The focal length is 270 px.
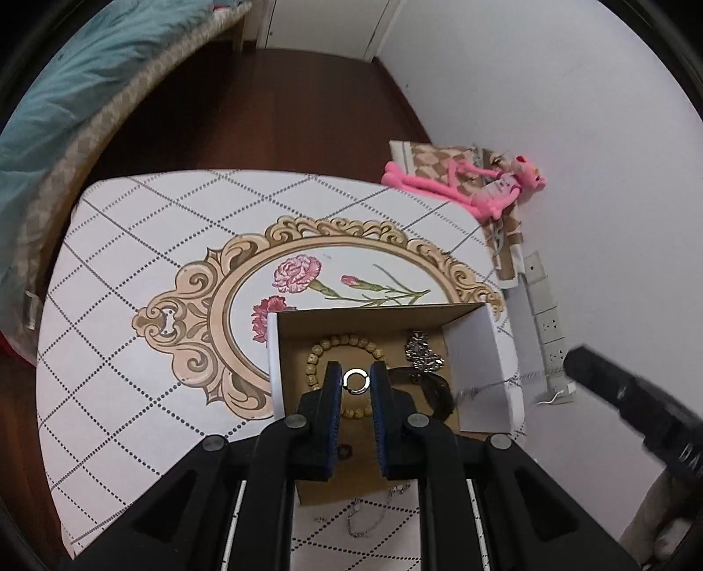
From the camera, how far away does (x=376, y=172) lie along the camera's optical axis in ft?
3.329

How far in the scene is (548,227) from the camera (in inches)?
23.72

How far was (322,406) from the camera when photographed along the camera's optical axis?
0.090m

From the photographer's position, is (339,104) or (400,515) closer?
(400,515)

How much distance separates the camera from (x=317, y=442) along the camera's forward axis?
7.4cm

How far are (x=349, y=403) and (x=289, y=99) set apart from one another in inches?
55.84

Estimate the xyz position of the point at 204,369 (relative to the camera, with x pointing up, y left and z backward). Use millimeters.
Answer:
(-58, 123, -192)

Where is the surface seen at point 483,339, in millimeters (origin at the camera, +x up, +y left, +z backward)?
(-36, -113, -216)

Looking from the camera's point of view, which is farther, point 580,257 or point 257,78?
point 257,78

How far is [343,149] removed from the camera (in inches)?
39.80

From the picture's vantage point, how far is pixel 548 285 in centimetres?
61.7

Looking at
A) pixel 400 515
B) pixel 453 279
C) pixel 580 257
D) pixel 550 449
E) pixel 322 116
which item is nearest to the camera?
pixel 400 515

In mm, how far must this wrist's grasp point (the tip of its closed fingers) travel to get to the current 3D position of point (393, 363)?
121

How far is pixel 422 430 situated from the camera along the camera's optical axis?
0.074 m

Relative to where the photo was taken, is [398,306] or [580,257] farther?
[580,257]

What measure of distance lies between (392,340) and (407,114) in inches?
59.38

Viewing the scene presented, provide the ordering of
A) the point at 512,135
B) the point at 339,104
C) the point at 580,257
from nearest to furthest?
the point at 580,257 → the point at 512,135 → the point at 339,104

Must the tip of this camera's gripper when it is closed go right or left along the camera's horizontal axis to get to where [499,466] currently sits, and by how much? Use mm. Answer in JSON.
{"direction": "right", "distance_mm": 39}

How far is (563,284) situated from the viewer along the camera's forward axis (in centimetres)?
57.1

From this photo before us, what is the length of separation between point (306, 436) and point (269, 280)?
0.183 metres

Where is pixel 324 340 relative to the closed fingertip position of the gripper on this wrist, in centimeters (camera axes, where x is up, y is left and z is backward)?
(-0.1, 2.5, -9.5)

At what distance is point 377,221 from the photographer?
0.303m

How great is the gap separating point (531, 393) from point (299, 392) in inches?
30.22

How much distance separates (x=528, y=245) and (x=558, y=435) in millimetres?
578

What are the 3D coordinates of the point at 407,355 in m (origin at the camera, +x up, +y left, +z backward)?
(-0.054, -0.050, -0.248)

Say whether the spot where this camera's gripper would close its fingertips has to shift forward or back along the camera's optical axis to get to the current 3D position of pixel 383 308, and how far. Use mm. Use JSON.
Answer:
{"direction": "forward", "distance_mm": 60}
